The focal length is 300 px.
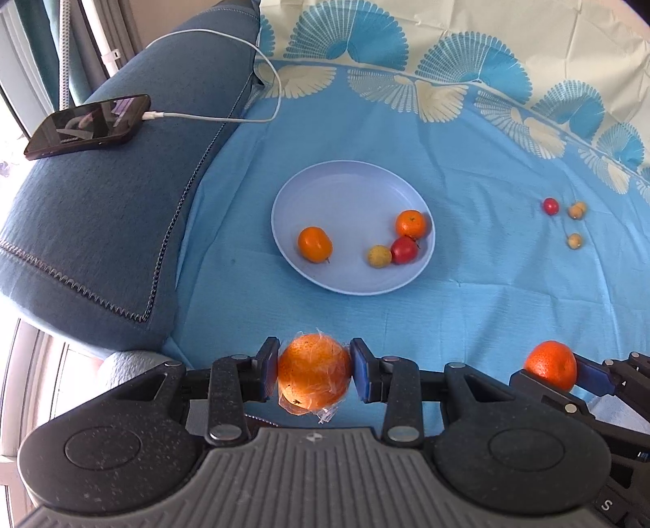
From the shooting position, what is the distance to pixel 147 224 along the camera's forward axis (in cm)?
27.3

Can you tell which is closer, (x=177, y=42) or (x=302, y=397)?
(x=302, y=397)

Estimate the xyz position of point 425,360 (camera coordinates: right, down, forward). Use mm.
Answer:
(116, 94, 300)

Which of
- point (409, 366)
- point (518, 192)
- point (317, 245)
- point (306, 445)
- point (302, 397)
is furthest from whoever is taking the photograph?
point (518, 192)

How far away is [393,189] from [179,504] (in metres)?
0.40

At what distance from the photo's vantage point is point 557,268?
356mm

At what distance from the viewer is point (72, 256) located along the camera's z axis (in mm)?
191

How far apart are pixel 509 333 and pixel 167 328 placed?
0.40 meters

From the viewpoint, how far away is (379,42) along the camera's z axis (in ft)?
1.61

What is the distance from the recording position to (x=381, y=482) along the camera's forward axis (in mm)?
46

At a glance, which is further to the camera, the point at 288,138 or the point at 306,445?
the point at 288,138

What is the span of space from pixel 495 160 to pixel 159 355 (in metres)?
0.59

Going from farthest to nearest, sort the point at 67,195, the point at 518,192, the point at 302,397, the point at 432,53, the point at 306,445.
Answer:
the point at 432,53 → the point at 518,192 → the point at 67,195 → the point at 302,397 → the point at 306,445

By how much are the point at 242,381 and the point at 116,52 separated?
833 mm

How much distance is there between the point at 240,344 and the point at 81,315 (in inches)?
6.48

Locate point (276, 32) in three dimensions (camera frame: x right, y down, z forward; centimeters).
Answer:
(-8.3, -49.1, 47.2)

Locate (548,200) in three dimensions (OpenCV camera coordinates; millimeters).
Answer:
(398, -122, 396)

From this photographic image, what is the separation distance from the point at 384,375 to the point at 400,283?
0.23 metres

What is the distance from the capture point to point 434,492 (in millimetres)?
42

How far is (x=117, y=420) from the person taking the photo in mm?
56

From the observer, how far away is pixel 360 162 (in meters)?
0.39

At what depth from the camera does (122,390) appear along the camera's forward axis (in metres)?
0.07

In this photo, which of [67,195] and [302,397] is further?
[67,195]
